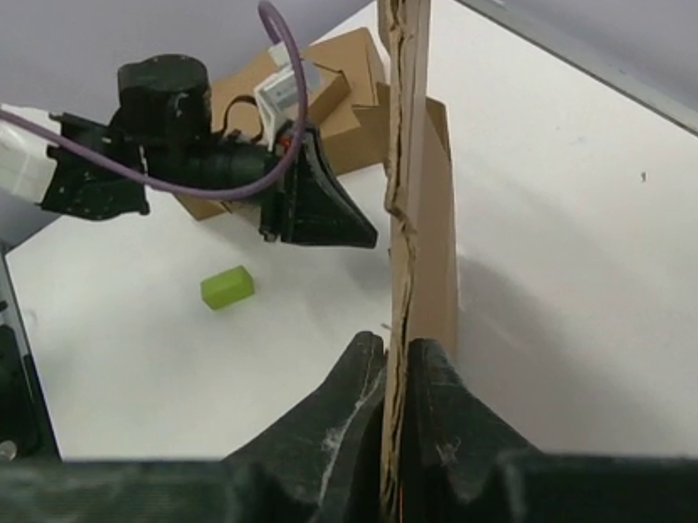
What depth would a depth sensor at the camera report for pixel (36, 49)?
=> about 84.2 centimetres
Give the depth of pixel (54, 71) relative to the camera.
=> about 86.6 centimetres
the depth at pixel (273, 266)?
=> about 73.3 centimetres
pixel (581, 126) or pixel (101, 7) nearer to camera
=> pixel (581, 126)
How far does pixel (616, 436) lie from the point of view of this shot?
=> about 49.6 centimetres
